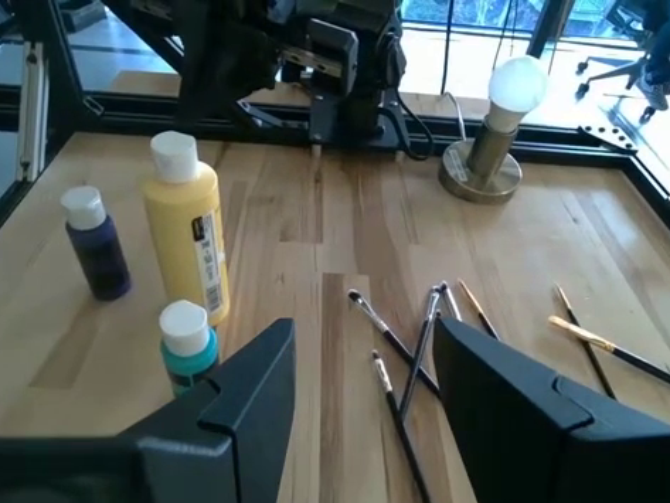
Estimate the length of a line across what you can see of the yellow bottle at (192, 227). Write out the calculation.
Physical span ≈ 4.6 cm
Endpoints: (151, 232), (220, 225)
Span in the image = sqrt((220 - 151)^2 + (232 - 225)^2) = 69 px
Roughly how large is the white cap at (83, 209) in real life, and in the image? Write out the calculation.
Physical span ≈ 3.1 cm
Endpoints: (77, 188), (90, 228)
Span in the image = sqrt((90 - 77)^2 + (228 - 188)^2) = 42 px
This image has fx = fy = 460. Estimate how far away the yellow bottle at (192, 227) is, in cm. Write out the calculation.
Depth = focal length * physical span / span in the image = 460 * 4.6 / 69 = 30.7 cm
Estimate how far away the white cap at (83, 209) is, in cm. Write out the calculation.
Depth = focal length * physical span / span in the image = 460 * 3.1 / 42 = 34.0 cm
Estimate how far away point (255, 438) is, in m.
0.067
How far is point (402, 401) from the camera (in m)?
0.345
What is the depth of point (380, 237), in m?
0.480
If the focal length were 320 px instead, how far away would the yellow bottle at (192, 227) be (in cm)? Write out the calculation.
Depth = focal length * physical span / span in the image = 320 * 4.6 / 69 = 21.3 cm
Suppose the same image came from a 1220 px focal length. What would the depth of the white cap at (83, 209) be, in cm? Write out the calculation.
Depth = focal length * physical span / span in the image = 1220 * 3.1 / 42 = 90.0 cm
